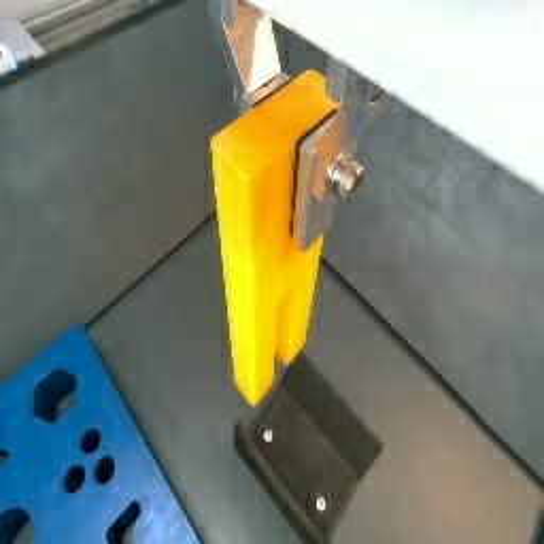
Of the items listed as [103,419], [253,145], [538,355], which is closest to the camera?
[253,145]

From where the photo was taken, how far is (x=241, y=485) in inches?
14.03

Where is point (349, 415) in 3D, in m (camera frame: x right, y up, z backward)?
(0.091, -0.116, -0.362)

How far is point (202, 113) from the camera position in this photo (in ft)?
1.57

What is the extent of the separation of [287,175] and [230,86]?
42.0 cm

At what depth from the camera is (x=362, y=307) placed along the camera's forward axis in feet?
1.52

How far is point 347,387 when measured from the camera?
412 millimetres

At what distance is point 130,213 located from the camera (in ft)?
1.41

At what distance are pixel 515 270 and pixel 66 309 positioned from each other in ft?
1.73

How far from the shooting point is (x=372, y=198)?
45.0 cm

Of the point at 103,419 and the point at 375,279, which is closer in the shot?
the point at 103,419

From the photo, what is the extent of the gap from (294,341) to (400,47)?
0.17 m

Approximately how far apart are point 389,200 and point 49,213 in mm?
417

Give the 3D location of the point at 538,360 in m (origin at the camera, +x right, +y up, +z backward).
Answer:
(0.308, -0.073, -0.372)

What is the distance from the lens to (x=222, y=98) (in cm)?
49.4

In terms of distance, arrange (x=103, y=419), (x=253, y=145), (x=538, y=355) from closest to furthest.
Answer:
(x=253, y=145) < (x=103, y=419) < (x=538, y=355)

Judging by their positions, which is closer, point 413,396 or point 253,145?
point 253,145

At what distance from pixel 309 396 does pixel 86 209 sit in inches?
12.35

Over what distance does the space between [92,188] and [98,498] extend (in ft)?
0.85

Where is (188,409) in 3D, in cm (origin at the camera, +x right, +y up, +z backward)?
(-9.0, -11.8, -38.6)

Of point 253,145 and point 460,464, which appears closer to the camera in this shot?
point 253,145

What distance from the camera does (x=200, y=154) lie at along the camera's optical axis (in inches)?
19.00

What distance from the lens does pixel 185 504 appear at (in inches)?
13.57
